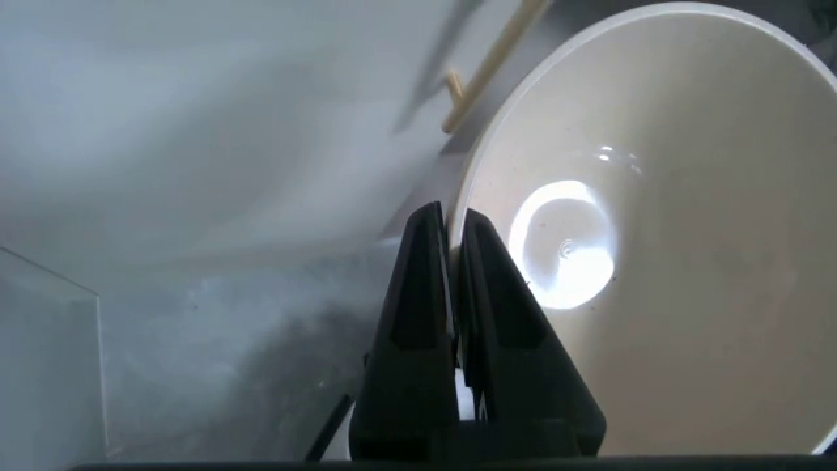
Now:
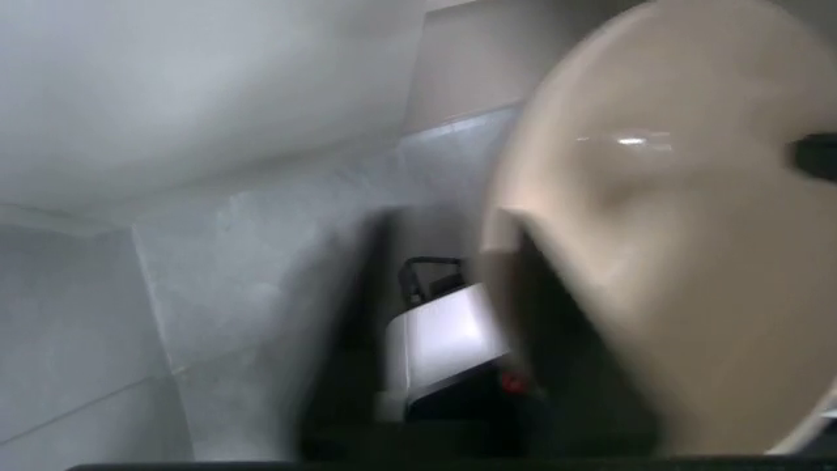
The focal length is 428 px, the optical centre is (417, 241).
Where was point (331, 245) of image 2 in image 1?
[292, 332]
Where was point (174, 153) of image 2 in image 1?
[196, 236]
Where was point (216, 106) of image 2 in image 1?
[255, 205]
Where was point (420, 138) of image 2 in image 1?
[381, 244]
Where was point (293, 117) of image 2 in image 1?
[303, 218]
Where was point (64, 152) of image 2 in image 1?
[118, 225]
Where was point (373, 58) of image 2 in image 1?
[381, 185]
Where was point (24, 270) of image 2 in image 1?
[10, 327]
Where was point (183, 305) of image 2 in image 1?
[135, 381]
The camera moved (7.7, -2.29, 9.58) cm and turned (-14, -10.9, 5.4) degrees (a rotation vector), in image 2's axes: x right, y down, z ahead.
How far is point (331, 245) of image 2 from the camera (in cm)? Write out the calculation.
Same point in image 1: (292, 332)
Lens distortion: small
Without the rotation = (292, 332) rotated by (14, 10.9, -5.4) degrees = (382, 232)
Disparity in x = 382 - 331 = 51 px
Pixels from centre = 382 - 417 = -35 px
Depth = (focal length * move right - pixels from centre * move ahead) / disparity = (428 * 7.7 - (-35) * 9.58) / 51 = (3295.6 - (-335.3)) / 51 = 3630.9 / 51 = 71.2 cm
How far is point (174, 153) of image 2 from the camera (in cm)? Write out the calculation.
Same point in image 1: (196, 236)
Lens distortion: small
Without the rotation = (196, 236) rotated by (14, 10.9, -5.4) degrees = (283, 150)
Disparity in x = 283 - 174 = 109 px
Pixels from centre = 283 - 417 = -134 px
Depth = (focal length * move right - pixels from centre * move ahead) / disparity = (428 * 7.7 - (-134) * 9.58) / 109 = (3295.6 - (-1283.72)) / 109 = 4579.32 / 109 = 42.0 cm
